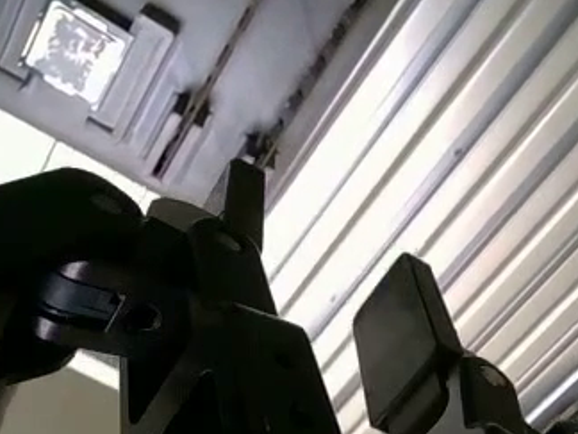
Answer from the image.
Is the gap between the camera and point [404, 75] smaller than 600 mm? yes
Is the gap between the camera and point [338, 95] smaller than 700 mm? yes
Is the gap between the camera and point [241, 217] smaller than 200 mm? yes
Is the gap between the camera and point [4, 65] smaller than 200 mm? no
Is the gap between the camera and point [280, 372] smaller than 140 mm? yes
Is the gap between the camera and point [186, 370] smaller than 40 mm? no
